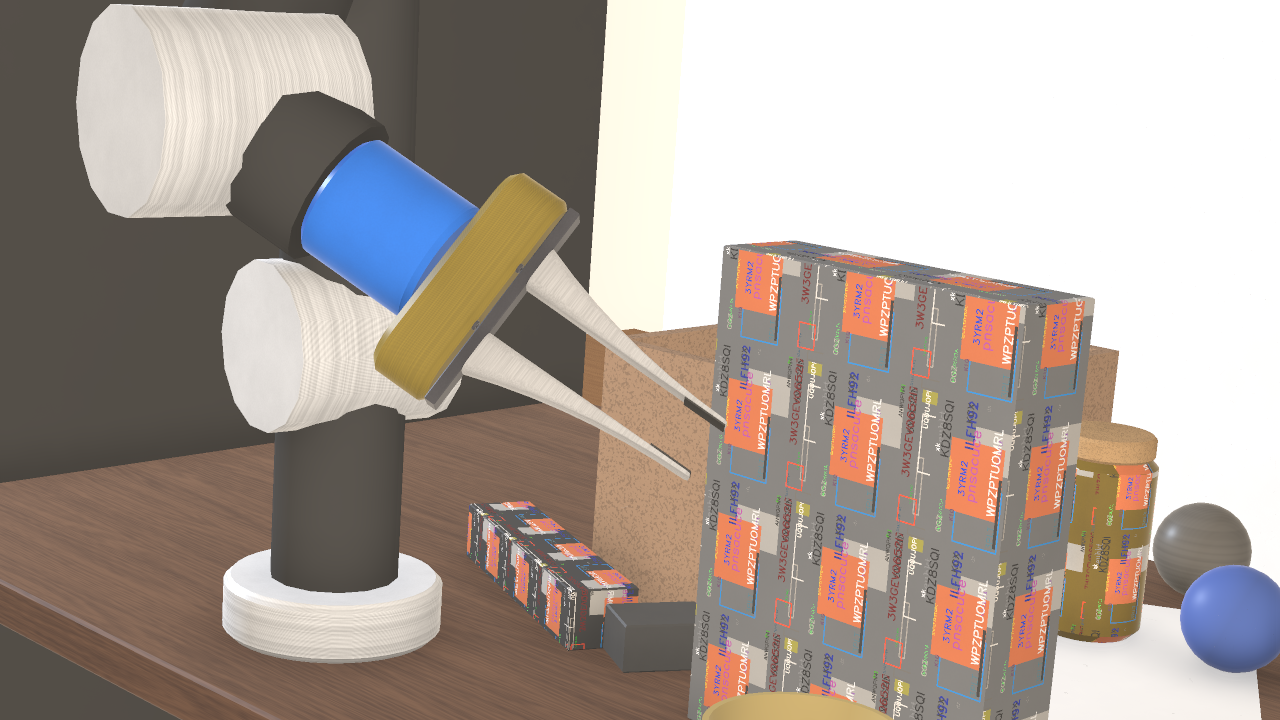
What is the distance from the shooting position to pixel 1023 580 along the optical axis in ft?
3.241

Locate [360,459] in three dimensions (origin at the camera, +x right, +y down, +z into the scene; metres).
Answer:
(-0.162, 0.058, 1.186)

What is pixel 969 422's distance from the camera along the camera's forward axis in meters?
0.976

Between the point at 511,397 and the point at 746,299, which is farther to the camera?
the point at 511,397

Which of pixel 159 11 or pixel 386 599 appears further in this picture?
pixel 386 599

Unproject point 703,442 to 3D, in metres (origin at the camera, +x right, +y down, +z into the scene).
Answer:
(0.039, 0.051, 1.268)

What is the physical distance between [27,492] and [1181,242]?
909mm

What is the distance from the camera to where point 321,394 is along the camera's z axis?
45.34 inches

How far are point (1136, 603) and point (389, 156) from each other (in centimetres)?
61.7

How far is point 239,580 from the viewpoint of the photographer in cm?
120.8

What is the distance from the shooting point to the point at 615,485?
1.325m

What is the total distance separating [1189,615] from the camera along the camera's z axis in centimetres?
126.2

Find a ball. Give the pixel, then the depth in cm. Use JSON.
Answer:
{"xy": [1198, 543], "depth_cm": 139.5}

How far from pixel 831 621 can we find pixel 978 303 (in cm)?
19.2

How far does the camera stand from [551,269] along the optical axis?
95.9 centimetres

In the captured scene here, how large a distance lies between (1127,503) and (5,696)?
844 millimetres

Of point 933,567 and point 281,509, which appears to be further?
point 281,509

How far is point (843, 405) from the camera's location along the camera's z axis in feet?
3.384
